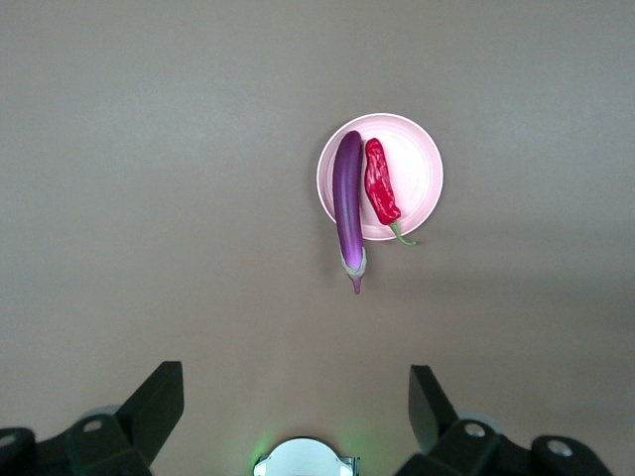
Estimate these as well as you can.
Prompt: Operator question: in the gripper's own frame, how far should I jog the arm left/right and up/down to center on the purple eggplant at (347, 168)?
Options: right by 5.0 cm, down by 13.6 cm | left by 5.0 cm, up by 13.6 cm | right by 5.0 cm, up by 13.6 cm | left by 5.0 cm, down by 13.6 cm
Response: right by 5.0 cm, up by 13.6 cm

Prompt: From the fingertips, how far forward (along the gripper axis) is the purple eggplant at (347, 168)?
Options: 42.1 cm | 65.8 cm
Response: 42.1 cm

